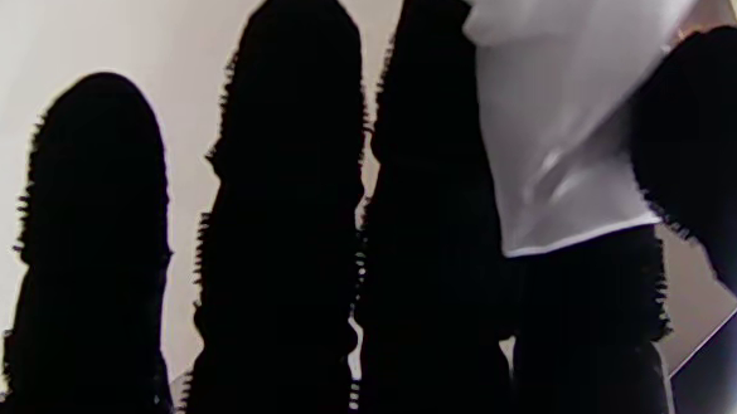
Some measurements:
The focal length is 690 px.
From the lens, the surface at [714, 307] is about 90 centimetres away.
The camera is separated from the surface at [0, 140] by 57 centimetres.
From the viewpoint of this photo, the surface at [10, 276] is 62 centimetres away.
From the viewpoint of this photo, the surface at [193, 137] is 63 centimetres away.
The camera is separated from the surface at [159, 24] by 58 centimetres.
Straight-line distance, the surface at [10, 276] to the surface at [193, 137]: 19 centimetres.
